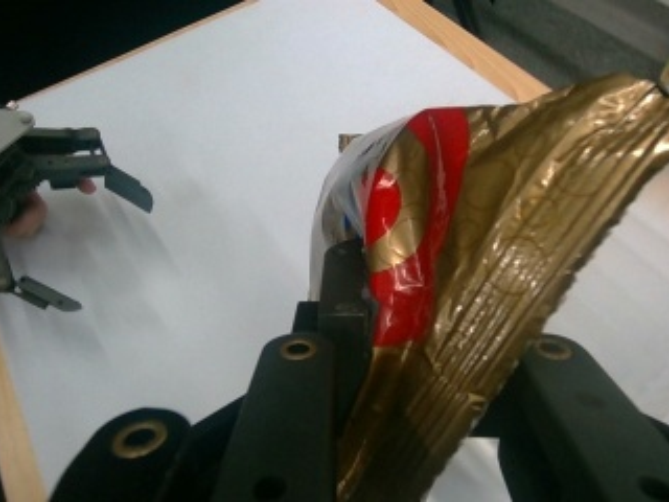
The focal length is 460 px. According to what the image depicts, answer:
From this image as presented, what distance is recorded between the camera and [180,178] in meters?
0.433

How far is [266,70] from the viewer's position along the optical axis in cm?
49.8

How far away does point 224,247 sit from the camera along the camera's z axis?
39.1cm

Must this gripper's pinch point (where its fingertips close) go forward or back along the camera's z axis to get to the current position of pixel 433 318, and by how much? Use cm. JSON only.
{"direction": "back", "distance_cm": 4.4}

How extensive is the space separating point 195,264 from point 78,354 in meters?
0.109

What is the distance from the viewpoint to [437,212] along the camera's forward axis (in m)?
0.071

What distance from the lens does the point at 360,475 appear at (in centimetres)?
7.6

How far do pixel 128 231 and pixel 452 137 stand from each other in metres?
0.391

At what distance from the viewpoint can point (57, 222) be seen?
420mm

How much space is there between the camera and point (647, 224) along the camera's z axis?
35.0 centimetres

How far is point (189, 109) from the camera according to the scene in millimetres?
477

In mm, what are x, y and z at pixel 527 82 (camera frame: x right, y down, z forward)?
(208, -181, 476)

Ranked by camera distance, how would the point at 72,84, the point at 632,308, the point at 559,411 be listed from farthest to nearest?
the point at 72,84 > the point at 632,308 > the point at 559,411

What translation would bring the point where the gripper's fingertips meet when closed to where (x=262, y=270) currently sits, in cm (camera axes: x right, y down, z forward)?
(-7.3, 1.0, 26.5)

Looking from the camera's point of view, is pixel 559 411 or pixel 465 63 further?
pixel 465 63

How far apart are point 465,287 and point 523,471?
0.031 metres

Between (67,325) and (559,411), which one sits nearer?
(559,411)

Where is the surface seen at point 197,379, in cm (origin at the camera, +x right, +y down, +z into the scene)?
(-10.0, 9.4, 33.7)

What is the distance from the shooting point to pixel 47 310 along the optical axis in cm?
37.7

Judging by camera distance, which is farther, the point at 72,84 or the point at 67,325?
the point at 72,84

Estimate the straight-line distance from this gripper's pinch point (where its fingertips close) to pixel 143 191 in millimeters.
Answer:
292

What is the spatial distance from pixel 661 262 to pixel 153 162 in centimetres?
45.0

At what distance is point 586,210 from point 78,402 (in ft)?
1.222

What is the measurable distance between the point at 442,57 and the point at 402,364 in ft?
1.588

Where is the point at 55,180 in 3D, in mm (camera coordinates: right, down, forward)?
(-203, -51, 340)

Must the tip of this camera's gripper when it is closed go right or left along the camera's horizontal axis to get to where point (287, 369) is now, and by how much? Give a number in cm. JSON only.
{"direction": "left", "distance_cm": 2.2}

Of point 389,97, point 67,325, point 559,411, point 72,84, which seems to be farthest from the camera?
point 72,84
